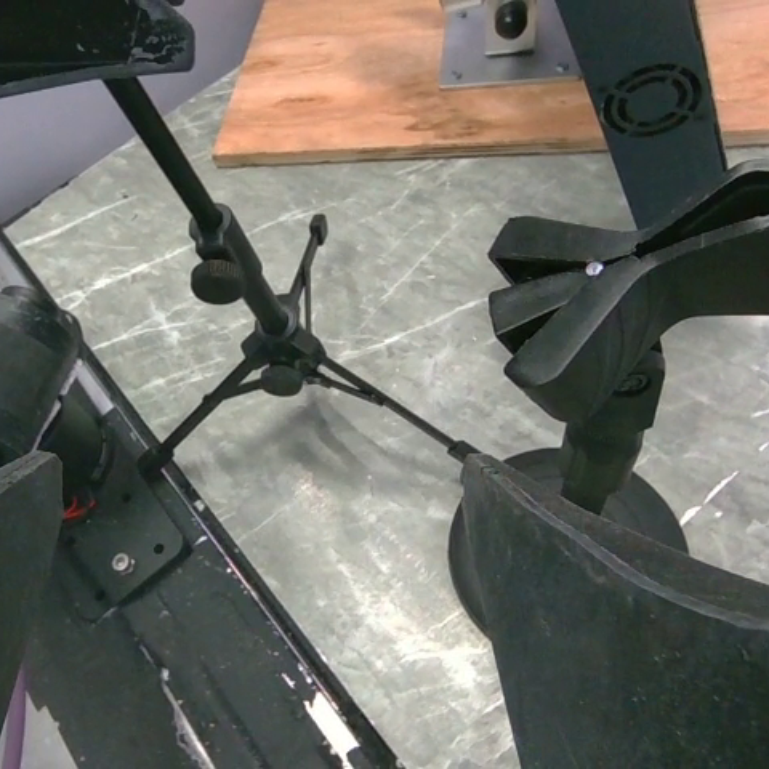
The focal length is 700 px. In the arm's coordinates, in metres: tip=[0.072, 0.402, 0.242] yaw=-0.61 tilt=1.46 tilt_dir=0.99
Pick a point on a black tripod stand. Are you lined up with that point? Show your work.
Black tripod stand: at (289, 359)
Spot straight below the gripper: (399, 674)
Gap right in the picture ~ -0.036 m
Gap up in the picture ~ 0.144 m
Picture right, in the arm's axes = (cos(yaw), sin(yaw)) = (cos(-0.61), sin(-0.61)) = (0.820, -0.573)
Picture up, in the arm's axes = (-sin(yaw), cos(yaw)) = (0.573, 0.820)
Move = gap right * picture right + gap up * picture up = -0.036 * (0.820, -0.573) + 0.144 * (0.573, 0.820) = (0.053, 0.139) m
Goal = tip + move = (0.072, 0.402) + (0.053, 0.139) = (0.125, 0.541) m
Distance to move = sqrt(0.053**2 + 0.139**2) = 0.149 m
Lined up (within 0.02 m)? 0.149 >= 0.02, so no
